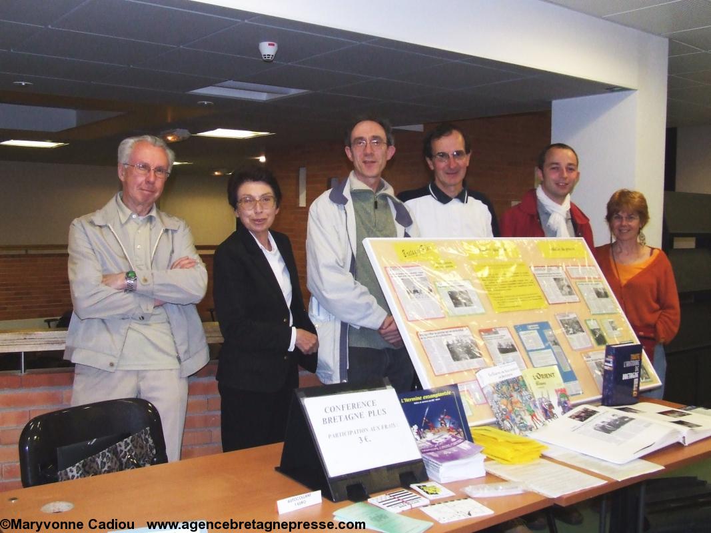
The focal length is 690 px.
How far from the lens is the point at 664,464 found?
6.85 ft

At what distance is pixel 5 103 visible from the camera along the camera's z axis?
28.2 feet

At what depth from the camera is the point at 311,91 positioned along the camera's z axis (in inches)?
227

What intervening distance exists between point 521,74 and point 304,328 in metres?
2.74

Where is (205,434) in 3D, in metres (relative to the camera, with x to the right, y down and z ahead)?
(-0.80, 0.89, 3.67)

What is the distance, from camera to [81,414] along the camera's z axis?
83.8 inches

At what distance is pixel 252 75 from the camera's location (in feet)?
16.7

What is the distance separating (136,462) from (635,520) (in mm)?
1691

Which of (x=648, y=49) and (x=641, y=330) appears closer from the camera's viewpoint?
(x=641, y=330)

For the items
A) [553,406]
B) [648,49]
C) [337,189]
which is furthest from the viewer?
[648,49]

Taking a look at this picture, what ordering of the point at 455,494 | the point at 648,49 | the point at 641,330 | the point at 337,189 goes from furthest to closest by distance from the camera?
1. the point at 648,49
2. the point at 641,330
3. the point at 337,189
4. the point at 455,494

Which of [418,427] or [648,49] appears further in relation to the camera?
[648,49]

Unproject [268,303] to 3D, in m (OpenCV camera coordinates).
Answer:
(-0.35, 0.15, 2.81)

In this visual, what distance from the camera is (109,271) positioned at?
2.85 metres

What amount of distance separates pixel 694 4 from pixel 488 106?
7.54ft

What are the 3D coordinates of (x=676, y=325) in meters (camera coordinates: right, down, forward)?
(1.71, 0.31, 3.65)

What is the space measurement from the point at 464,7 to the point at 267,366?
2523 millimetres

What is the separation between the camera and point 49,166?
1362 cm

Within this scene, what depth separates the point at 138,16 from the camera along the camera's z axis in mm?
3570

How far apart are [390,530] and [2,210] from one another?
1341cm

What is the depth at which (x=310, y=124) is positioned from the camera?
304 inches

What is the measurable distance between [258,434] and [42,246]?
30.5 ft

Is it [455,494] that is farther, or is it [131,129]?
[131,129]
